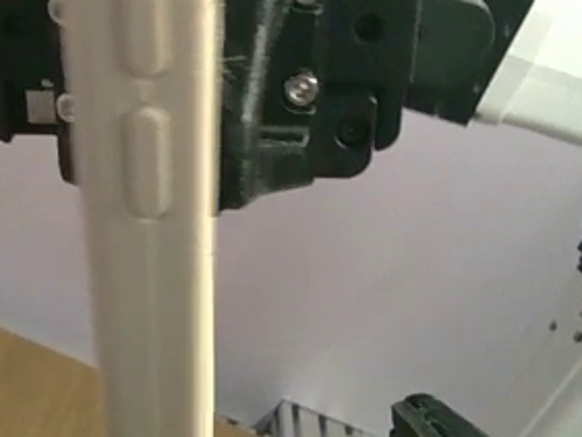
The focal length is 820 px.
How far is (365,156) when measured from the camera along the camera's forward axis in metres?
0.191

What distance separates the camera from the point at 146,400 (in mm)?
84

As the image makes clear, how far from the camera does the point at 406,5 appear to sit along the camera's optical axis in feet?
0.618

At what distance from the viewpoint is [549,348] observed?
0.489m

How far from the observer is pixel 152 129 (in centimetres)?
6.5

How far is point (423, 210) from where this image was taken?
30.84 inches

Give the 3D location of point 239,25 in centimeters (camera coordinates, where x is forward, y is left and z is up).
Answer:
(12.1, 0.8, 2.9)

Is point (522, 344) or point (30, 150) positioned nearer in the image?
point (30, 150)

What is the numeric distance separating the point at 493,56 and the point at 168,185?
25.5 cm

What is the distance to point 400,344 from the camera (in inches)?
33.18

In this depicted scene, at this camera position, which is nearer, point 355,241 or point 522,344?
point 355,241

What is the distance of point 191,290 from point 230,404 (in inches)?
31.79

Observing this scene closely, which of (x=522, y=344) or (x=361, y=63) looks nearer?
(x=361, y=63)

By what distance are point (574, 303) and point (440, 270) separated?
1.077 ft

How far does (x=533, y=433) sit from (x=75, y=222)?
0.456 m

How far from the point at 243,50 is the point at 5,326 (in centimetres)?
76.0

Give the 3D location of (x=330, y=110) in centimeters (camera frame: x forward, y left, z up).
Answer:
(18.7, -0.8, 2.5)

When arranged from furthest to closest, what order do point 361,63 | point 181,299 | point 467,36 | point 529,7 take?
1. point 529,7
2. point 467,36
3. point 361,63
4. point 181,299

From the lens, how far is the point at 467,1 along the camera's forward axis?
0.268 metres

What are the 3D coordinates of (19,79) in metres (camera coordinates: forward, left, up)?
(0.187, 0.065, 0.033)

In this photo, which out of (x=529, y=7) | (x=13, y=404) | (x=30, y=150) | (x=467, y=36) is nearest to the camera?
(x=467, y=36)

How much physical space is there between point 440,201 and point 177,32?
28.87 inches

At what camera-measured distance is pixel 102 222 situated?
0.233 ft
